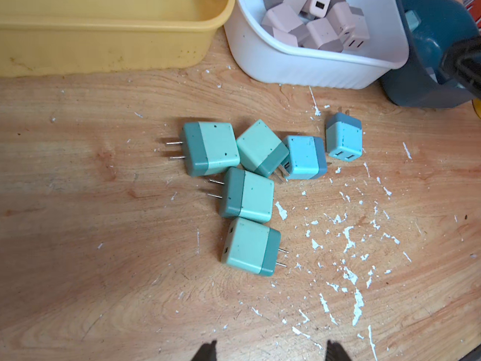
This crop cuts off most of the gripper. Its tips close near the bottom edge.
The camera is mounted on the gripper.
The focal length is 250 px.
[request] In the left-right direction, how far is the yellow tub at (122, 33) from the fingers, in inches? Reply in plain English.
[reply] The left/right displacement of the yellow tub at (122, 33) relative to the tool tip is 4.0 inches left.
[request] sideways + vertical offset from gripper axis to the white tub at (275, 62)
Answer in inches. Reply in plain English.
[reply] In the gripper's frame, pointing the fingers straight at the white tub at (275, 62) calls for a shift of 0.3 inches right and 4.0 inches up.
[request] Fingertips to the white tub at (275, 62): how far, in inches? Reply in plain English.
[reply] Measured from the fingertips, the white tub at (275, 62) is 9.7 inches away.
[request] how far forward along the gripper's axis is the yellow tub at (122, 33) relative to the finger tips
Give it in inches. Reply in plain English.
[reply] Looking down the gripper's axis, the fingertips are behind the yellow tub at (122, 33) by 5.8 inches.
